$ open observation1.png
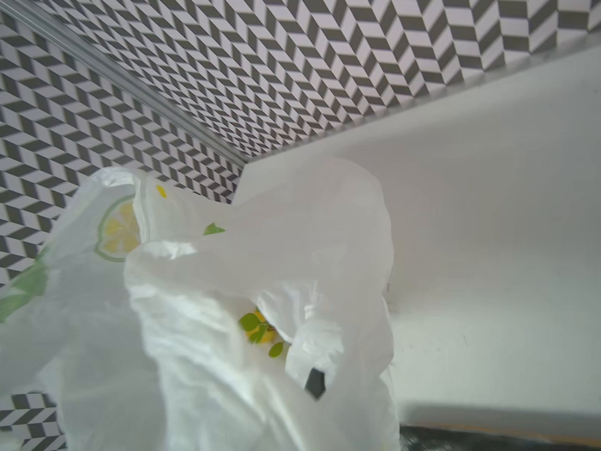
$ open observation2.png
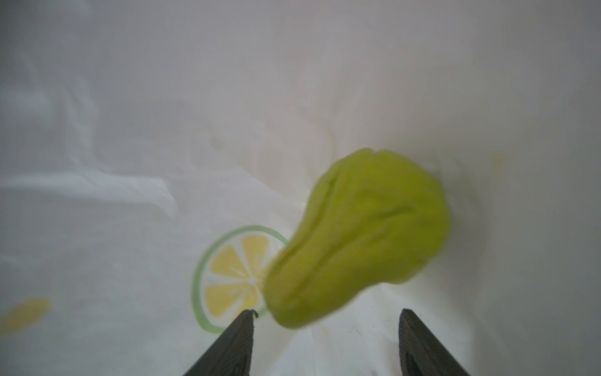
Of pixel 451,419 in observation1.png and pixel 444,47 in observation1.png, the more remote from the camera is pixel 444,47 in observation1.png.
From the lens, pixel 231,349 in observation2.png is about 3 inches away.
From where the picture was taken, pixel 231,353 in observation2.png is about 3 inches away.
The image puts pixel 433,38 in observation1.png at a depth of 13 inches.
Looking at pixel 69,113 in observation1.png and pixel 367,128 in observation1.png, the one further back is pixel 69,113 in observation1.png.
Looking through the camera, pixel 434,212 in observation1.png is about 11 inches away.
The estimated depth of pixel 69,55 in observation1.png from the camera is 21 inches.
